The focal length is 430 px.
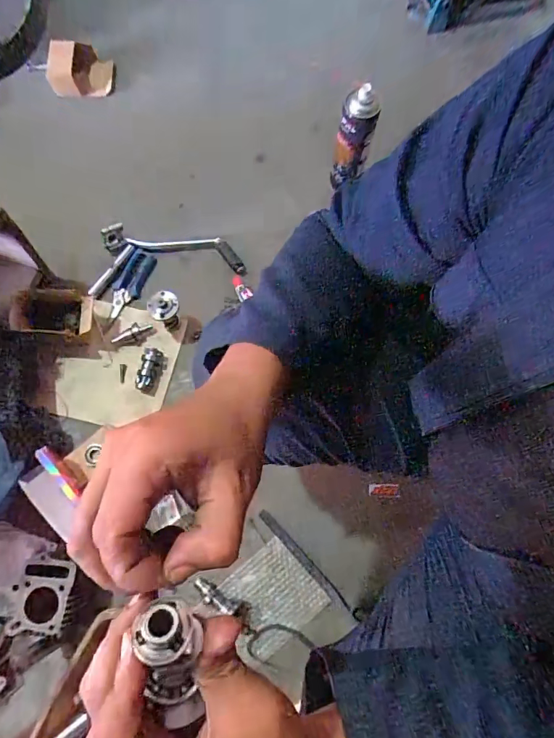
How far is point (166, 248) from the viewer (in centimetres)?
86.1

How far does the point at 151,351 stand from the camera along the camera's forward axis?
77.7cm

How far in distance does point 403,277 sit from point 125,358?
0.588m

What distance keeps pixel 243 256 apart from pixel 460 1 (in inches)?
33.00

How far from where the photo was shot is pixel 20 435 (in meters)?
0.676

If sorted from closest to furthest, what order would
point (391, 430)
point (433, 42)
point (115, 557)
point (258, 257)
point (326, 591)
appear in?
point (115, 557) → point (391, 430) → point (326, 591) → point (258, 257) → point (433, 42)

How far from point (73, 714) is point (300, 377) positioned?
0.646m

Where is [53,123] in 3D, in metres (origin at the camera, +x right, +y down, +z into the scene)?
(-0.557, -0.611, 1.070)

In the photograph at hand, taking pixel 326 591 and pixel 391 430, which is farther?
pixel 326 591

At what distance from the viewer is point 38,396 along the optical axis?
0.785 m

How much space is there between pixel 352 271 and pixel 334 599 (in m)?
0.554

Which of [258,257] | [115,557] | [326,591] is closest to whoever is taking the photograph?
[115,557]

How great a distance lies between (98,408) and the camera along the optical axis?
2.646 feet

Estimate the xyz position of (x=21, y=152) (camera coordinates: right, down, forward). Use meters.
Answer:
(-0.627, -0.531, 1.055)

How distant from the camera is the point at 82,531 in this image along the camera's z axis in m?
0.200

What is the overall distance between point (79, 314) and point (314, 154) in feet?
2.281

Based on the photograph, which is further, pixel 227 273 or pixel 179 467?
pixel 227 273

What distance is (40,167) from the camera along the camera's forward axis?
3.678 ft

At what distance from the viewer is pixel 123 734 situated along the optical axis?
185mm

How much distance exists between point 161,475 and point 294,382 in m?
0.226

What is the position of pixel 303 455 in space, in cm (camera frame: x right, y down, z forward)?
(2.7, 8.9, 44.4)

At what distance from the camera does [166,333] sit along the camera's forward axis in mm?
818

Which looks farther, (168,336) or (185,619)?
(168,336)
